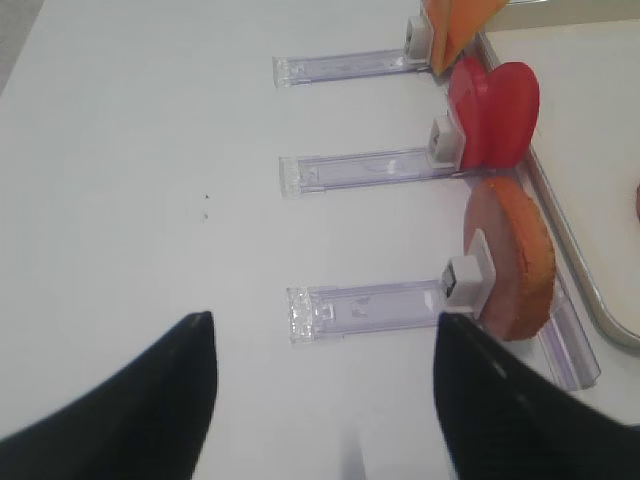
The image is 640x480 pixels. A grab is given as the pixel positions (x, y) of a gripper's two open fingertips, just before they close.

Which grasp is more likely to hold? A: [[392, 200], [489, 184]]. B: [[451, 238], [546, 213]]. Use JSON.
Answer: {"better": "B", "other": "slips"}

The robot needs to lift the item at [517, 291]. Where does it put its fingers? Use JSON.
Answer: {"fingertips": [[453, 245], [564, 241]]}

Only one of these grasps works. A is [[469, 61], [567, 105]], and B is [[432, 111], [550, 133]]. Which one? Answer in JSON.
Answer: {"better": "B", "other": "slips"}

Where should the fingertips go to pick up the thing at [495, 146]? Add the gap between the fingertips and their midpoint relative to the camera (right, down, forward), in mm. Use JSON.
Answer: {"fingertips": [[446, 106], [544, 109]], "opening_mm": 71, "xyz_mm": [131, -83, 371]}

